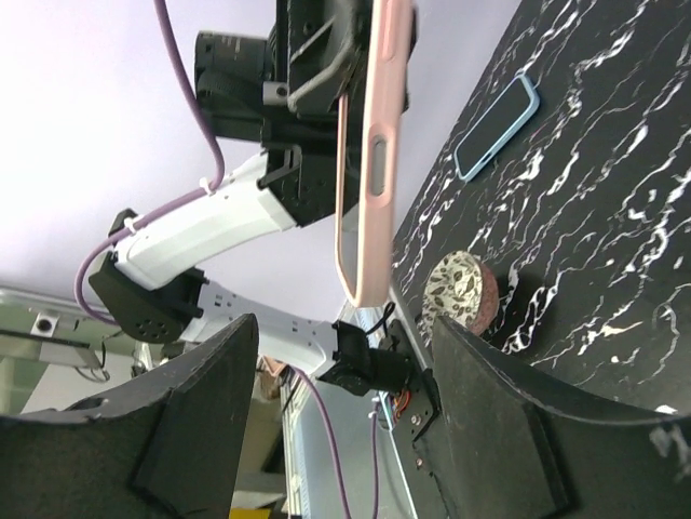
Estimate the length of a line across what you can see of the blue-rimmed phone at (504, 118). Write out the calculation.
Actual size ≈ 15.9 cm
Endpoints: (456, 174), (534, 84)
Size in the image = sqrt((534 - 456)^2 + (174 - 84)^2) = 119 px
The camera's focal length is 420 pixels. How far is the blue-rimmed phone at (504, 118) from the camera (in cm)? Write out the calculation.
Depth = focal length * actual size / size in the image = 420 * 15.9 / 119 = 56.1 cm
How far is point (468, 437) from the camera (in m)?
0.096
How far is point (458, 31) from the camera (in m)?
0.675
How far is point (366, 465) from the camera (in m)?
0.691
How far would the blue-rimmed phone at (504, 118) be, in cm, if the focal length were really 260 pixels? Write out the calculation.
Depth = focal length * actual size / size in the image = 260 * 15.9 / 119 = 34.7 cm
